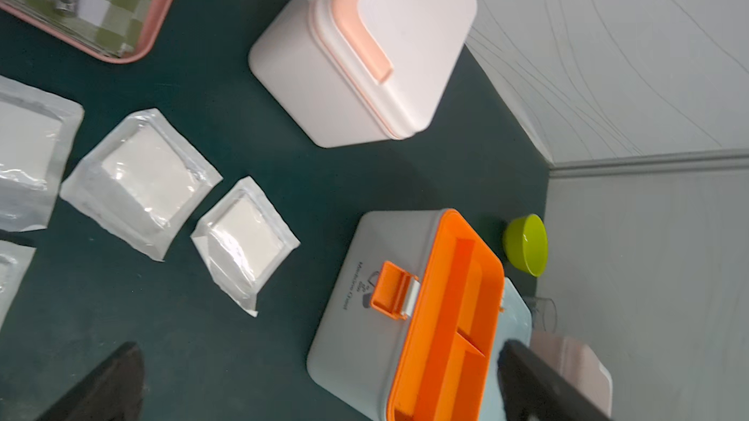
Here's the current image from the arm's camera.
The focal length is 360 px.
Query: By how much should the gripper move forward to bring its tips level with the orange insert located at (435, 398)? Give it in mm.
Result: Looks like 165mm.
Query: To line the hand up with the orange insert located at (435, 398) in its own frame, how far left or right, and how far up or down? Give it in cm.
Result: The gripper should go 11.7cm right and 27.8cm down.
